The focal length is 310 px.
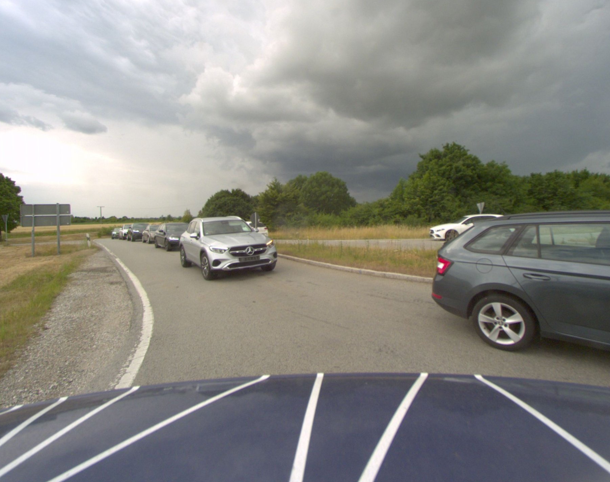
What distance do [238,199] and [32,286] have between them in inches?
1698

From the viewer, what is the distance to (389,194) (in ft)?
124

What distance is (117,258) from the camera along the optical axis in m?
15.1

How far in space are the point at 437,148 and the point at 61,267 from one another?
1415 inches

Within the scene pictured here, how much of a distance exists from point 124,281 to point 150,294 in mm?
2635

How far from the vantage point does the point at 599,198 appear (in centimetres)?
3166

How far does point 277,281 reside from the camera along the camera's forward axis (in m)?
8.06

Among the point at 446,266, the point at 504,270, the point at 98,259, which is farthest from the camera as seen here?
the point at 98,259

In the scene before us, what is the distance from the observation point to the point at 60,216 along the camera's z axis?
723 inches

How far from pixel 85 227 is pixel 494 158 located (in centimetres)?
7896

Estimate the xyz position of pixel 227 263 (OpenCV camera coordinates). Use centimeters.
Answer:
(-182, 51, 758)

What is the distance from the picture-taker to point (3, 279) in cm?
1114

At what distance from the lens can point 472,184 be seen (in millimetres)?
32589

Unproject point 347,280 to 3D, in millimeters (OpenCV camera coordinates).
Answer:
(1084, 955, 7638)

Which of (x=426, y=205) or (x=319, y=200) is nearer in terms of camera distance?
(x=426, y=205)

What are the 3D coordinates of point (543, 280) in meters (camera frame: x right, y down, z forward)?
(2.33, 0.38, 2.89)

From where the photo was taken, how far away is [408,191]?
108 ft

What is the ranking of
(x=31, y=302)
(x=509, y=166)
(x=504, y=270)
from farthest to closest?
(x=509, y=166), (x=31, y=302), (x=504, y=270)

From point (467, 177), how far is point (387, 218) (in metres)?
9.59

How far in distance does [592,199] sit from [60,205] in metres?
47.6

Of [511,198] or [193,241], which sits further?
[511,198]

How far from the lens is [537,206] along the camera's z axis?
110ft
